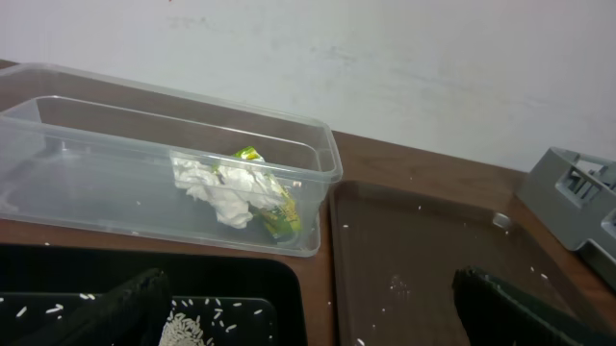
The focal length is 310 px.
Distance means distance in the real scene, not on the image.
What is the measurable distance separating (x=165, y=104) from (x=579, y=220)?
584mm

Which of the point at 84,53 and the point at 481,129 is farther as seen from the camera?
the point at 481,129

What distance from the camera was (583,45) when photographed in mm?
548

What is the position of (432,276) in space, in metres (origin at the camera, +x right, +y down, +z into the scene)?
(0.134, 0.114, 0.343)

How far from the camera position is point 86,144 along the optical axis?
24.2cm

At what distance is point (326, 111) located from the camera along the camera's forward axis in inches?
23.30

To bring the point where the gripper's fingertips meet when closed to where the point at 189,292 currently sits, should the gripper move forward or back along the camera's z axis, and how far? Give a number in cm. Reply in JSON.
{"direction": "forward", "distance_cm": 16.1}

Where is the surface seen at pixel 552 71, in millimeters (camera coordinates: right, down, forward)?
(445, -187, 568)

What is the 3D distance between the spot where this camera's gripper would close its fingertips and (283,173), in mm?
175

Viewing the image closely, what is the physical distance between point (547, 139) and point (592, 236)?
282mm

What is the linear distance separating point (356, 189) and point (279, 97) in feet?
0.80

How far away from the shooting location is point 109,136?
0.786 ft

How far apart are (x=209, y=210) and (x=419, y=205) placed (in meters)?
0.30

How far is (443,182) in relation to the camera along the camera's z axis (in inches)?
21.33

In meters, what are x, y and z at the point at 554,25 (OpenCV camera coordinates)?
(0.418, -0.253, 0.530)

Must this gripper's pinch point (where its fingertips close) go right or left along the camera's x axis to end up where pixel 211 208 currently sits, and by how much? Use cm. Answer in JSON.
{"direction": "left", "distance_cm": 9.1}

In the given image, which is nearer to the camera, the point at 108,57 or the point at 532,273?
the point at 532,273

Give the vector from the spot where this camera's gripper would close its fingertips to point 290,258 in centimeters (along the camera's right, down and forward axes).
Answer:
(-2.0, 5.4, 22.6)

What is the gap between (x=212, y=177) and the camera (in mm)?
267

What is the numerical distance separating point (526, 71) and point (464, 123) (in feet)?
0.44

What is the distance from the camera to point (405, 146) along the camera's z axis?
0.63m

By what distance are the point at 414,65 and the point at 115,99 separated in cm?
46.6

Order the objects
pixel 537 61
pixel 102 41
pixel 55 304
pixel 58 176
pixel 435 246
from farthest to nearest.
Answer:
pixel 537 61 → pixel 102 41 → pixel 435 246 → pixel 58 176 → pixel 55 304

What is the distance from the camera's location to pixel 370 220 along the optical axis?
0.40m

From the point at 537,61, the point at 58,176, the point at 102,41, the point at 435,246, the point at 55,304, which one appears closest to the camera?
the point at 55,304

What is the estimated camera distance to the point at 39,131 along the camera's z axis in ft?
0.75

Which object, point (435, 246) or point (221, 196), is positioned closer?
point (221, 196)
